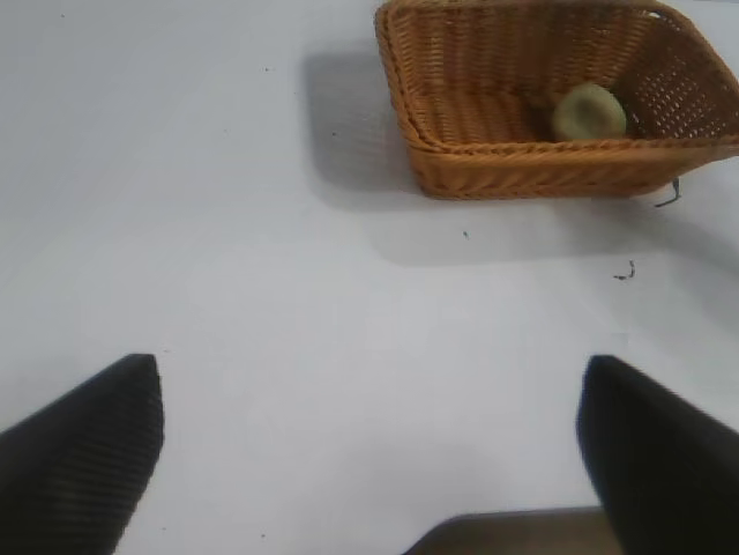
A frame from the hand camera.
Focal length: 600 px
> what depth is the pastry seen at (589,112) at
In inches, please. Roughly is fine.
18 inches, roughly.
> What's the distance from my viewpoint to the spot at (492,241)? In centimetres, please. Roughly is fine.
The camera is 43 centimetres from the spot at (492,241).
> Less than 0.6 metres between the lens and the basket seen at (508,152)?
yes
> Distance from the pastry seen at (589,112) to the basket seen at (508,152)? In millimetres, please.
Around 131 millimetres, point to point.
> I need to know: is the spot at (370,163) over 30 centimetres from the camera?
yes
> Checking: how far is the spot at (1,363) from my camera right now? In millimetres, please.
Approximately 334 millimetres.
